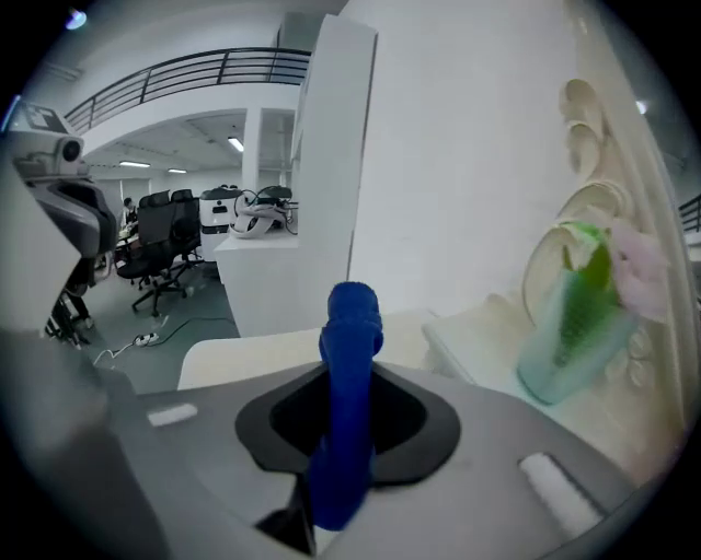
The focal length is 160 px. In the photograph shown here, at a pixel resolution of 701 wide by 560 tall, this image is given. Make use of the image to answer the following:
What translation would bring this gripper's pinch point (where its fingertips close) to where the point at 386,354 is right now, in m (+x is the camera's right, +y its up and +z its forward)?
(0.058, -0.060, 0.126)

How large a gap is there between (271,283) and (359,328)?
2.369 feet

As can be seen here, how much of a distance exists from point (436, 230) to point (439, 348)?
0.272m

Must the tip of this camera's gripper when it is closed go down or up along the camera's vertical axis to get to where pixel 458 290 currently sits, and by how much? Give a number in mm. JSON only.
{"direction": "up", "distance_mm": 32}

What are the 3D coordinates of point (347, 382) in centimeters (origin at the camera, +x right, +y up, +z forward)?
(-0.2, -5.3, 7.8)

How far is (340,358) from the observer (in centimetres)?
8.5

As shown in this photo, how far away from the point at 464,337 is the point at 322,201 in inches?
26.03

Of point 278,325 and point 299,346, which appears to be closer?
point 299,346

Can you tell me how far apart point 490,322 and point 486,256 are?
0.394ft

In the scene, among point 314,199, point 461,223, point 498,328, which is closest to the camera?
point 498,328

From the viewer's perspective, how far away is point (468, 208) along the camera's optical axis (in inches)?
9.83

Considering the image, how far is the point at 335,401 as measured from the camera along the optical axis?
0.245 feet

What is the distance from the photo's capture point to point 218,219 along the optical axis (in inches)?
57.79

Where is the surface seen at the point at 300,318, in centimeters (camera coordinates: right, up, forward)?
(-27.3, -21.1, 85.2)

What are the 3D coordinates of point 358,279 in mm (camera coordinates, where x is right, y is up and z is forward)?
(31, 0, 733)

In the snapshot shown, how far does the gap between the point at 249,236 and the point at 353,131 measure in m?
0.656

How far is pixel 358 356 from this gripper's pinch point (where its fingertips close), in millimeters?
27

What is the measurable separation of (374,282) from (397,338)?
13.80 inches

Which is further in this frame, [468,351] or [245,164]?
[245,164]

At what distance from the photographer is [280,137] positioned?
278.8 centimetres

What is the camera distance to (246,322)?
2.462 feet

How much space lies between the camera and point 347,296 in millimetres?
105

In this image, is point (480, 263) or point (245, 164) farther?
point (245, 164)

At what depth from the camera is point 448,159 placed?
26.4 centimetres

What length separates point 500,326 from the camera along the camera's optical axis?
162 mm

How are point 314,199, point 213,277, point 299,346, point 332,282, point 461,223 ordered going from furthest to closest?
point 213,277 > point 332,282 > point 314,199 > point 461,223 > point 299,346

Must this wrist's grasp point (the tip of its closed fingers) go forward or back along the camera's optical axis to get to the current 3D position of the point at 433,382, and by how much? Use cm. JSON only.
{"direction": "back", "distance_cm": 3.4}
